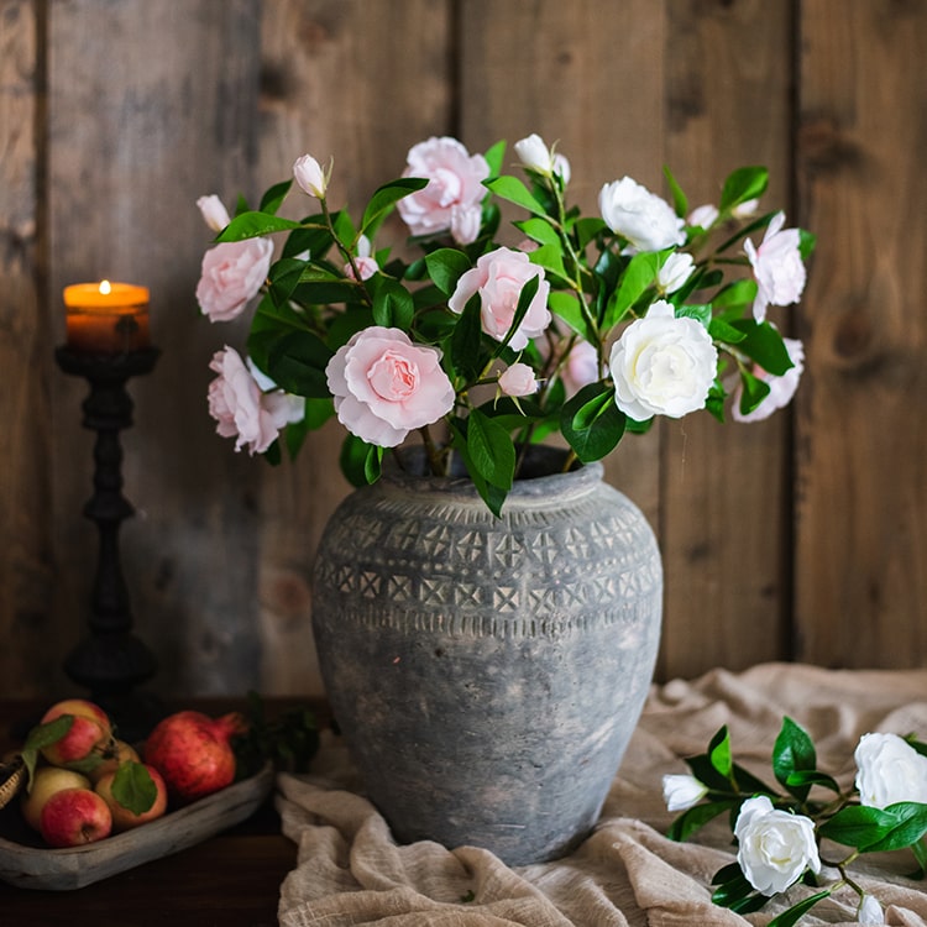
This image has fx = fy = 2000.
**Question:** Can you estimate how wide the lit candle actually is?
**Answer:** 0.07 m.

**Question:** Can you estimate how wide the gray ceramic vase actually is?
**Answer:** 0.26 m.

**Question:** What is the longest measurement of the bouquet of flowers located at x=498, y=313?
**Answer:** 0.46 m.

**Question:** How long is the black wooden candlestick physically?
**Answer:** 0.32 m.

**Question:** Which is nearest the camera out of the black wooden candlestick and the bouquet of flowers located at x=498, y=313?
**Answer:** The bouquet of flowers.

